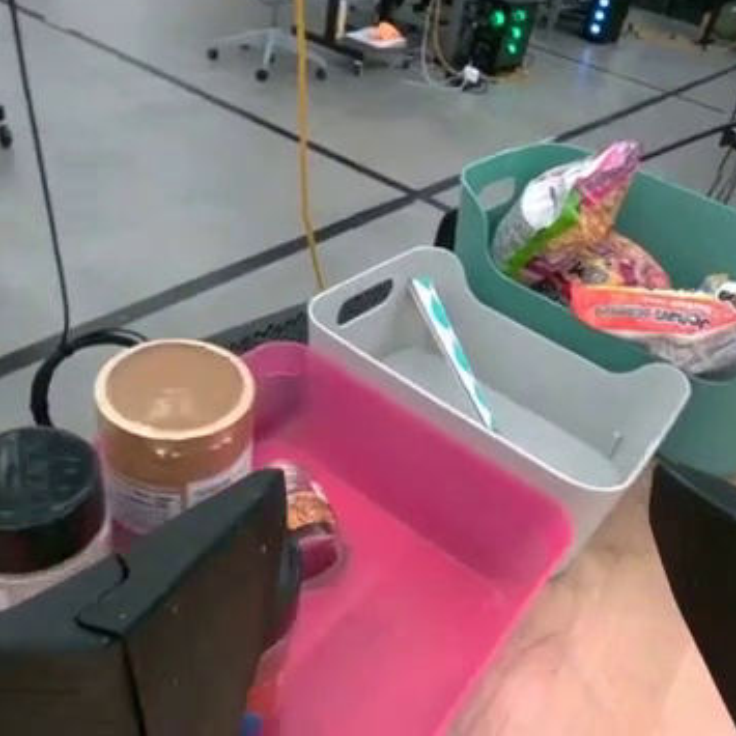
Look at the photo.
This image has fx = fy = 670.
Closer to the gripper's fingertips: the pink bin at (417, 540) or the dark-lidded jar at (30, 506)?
The dark-lidded jar
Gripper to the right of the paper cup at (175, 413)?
Yep
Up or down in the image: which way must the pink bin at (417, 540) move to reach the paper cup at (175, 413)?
Up
